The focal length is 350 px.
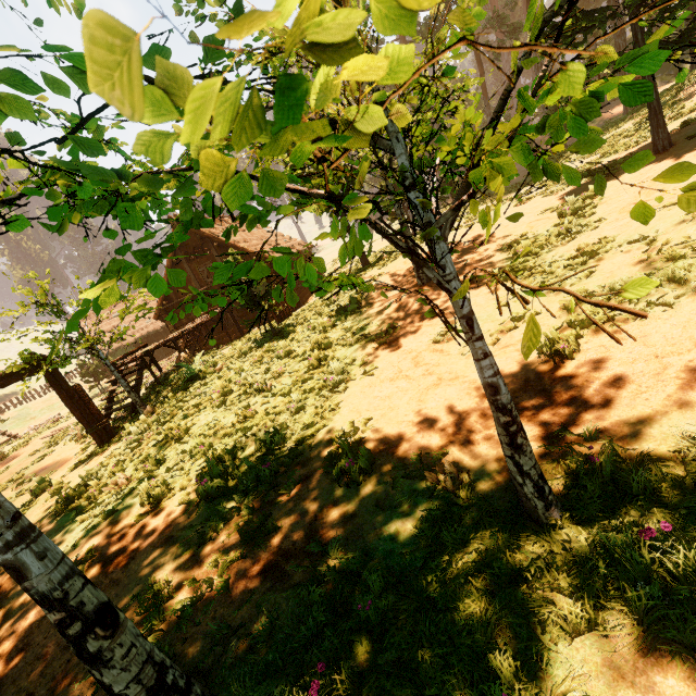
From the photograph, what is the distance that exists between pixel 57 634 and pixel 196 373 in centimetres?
939

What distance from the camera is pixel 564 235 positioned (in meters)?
8.77

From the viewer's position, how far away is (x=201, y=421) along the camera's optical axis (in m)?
9.32

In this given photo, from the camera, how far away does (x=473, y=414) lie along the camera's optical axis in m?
4.96

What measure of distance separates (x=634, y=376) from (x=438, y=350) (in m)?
3.71

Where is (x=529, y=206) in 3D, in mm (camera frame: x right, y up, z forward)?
(6679, 5235, 12836)

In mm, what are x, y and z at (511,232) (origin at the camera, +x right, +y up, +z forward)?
(5331, 3773, 11336)

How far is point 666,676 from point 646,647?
0.46ft

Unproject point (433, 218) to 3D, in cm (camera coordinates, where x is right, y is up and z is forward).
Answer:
(59, 90, 241)

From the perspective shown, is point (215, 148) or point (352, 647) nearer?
point (352, 647)

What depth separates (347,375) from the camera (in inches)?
318

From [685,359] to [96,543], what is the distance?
29.1 ft

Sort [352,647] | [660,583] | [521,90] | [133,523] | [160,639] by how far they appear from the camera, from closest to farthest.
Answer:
[521,90] → [660,583] → [352,647] → [160,639] → [133,523]

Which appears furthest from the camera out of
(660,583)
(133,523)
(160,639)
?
(133,523)

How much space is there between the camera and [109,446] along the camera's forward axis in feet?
36.5

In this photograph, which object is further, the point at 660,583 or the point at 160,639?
the point at 160,639

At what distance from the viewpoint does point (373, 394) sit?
706cm

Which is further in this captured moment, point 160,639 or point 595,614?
point 160,639

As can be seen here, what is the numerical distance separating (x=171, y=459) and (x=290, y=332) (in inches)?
263

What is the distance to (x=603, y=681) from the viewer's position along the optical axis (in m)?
1.98

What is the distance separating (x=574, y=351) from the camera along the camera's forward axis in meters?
4.90

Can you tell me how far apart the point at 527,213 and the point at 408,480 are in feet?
37.2

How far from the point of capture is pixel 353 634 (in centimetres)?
280
